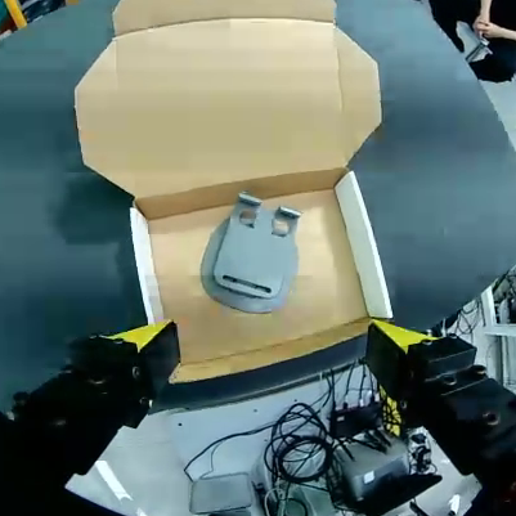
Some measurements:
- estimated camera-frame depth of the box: 24.2 cm
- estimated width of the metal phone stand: 8.3 cm
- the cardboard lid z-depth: 19.3 cm
